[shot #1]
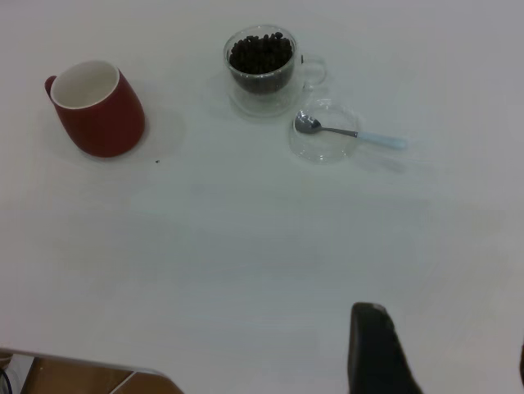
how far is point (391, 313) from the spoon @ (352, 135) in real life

8.6 inches

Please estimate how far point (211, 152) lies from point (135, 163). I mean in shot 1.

3.7 inches

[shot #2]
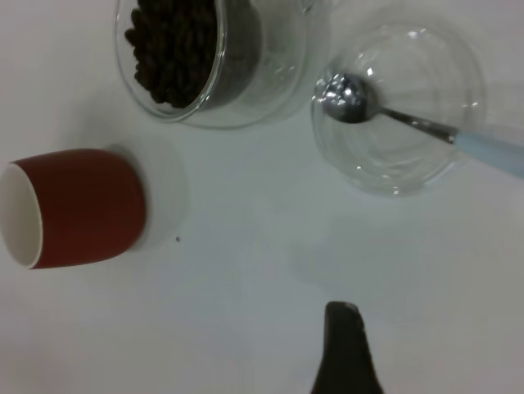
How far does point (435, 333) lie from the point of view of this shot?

10.6 inches

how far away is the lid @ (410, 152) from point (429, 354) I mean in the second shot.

4.3 inches

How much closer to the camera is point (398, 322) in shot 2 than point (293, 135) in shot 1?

12.6 inches

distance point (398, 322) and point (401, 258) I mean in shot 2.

1.5 inches

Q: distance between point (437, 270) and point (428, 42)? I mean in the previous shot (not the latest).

12.8 inches

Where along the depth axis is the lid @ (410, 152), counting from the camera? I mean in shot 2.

10.4 inches

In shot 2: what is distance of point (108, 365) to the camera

19.4 inches

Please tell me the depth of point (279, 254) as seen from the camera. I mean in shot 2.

13.1 inches

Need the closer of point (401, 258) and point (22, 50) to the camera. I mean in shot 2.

point (401, 258)

